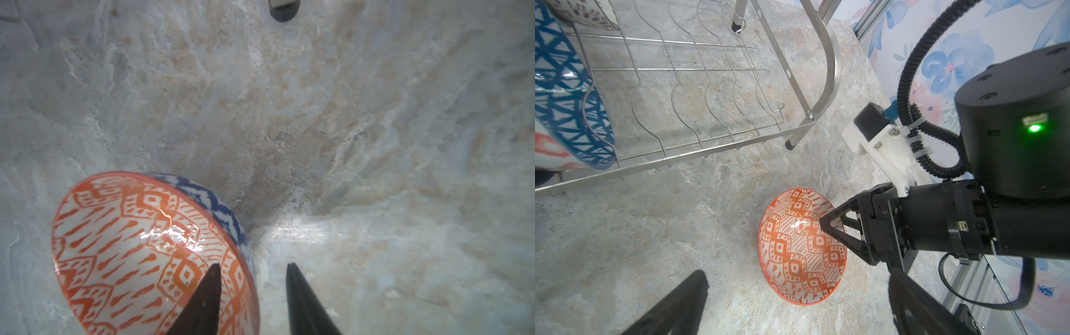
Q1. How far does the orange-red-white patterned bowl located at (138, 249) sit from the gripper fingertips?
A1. 3 in

